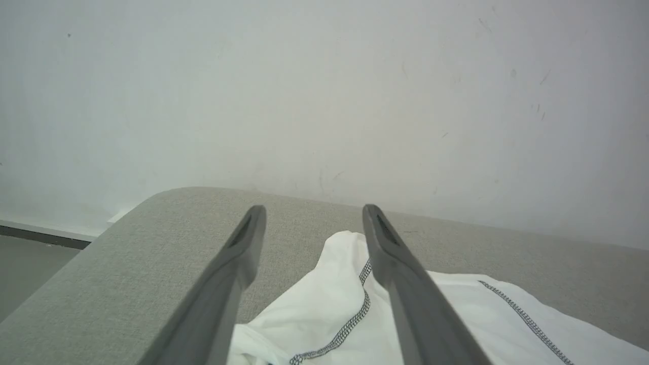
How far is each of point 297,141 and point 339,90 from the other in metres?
0.138

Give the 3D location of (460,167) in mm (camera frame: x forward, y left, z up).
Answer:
(551, -308, 23)

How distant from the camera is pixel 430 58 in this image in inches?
17.78

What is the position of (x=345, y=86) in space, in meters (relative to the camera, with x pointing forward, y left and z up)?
(0.486, -0.044, 0.178)

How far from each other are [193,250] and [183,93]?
14.11 inches

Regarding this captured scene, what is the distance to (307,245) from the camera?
322 mm

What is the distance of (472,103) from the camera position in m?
0.485

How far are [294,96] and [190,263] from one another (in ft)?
1.158

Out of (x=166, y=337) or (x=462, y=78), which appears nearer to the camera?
(x=166, y=337)

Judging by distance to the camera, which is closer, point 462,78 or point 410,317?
point 410,317

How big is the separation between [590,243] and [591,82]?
31.0cm

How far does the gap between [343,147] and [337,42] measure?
0.671 feet

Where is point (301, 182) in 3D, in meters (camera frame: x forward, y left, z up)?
(0.591, 0.048, -0.011)

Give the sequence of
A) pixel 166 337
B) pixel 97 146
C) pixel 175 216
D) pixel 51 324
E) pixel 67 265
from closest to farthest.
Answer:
pixel 166 337 < pixel 51 324 < pixel 67 265 < pixel 175 216 < pixel 97 146

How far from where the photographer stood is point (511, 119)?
1.623 feet

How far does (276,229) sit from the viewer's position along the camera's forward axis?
1.147 ft

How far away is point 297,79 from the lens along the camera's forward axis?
483 mm

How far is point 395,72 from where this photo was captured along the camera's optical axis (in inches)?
18.42

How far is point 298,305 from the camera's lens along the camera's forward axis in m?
0.237

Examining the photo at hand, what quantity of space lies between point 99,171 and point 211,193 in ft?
1.314

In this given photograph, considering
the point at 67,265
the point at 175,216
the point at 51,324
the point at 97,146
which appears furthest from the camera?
the point at 97,146

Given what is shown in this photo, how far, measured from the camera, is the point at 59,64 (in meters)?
0.484

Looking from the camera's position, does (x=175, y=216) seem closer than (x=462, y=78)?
Yes
